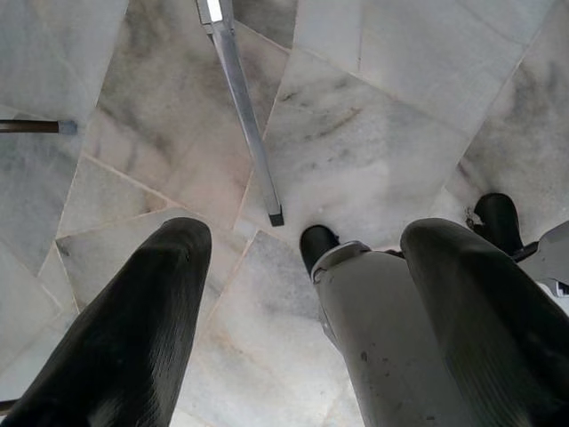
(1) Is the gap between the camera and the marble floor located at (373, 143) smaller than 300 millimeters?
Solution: no
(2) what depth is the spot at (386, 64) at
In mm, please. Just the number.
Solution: 623
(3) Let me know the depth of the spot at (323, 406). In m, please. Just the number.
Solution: 0.646
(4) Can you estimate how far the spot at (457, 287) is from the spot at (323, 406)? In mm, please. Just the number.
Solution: 661
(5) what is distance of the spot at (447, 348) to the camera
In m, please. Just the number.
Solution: 0.083
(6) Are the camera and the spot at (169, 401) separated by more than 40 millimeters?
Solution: yes
